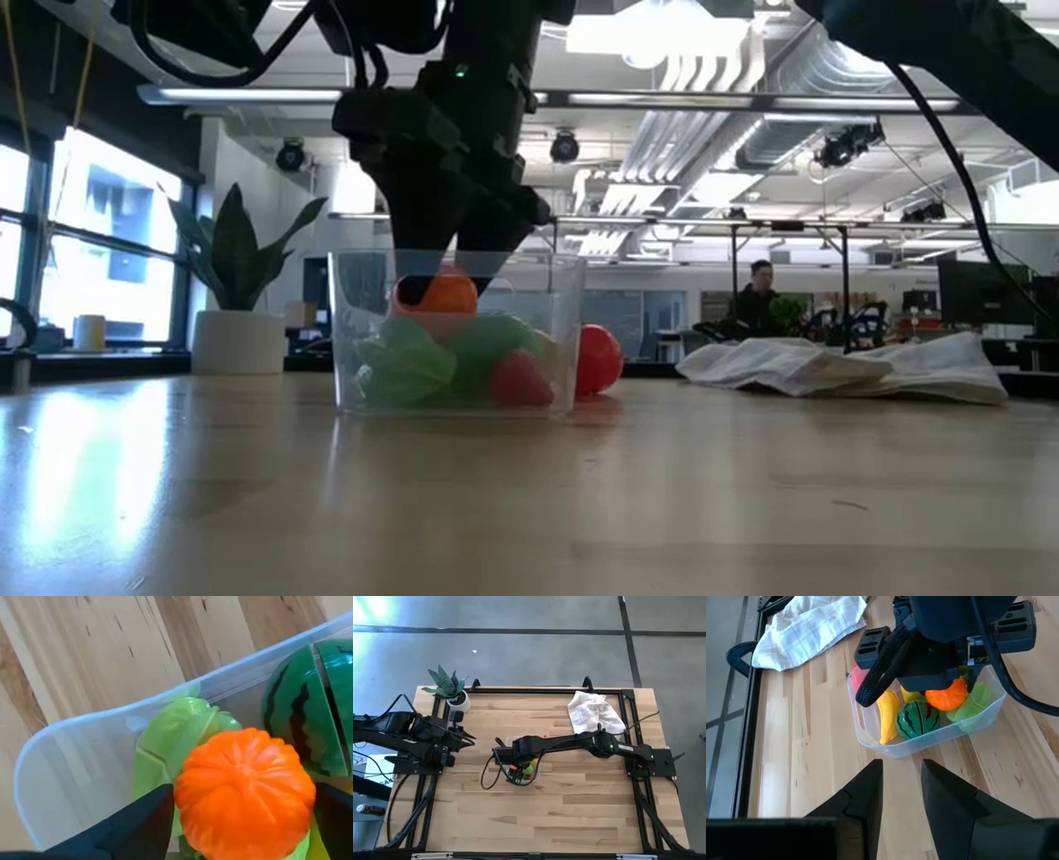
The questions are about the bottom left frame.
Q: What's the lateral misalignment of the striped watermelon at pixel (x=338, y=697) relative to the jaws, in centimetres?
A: Right by 3 cm.
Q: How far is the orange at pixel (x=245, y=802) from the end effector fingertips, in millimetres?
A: 21 mm.
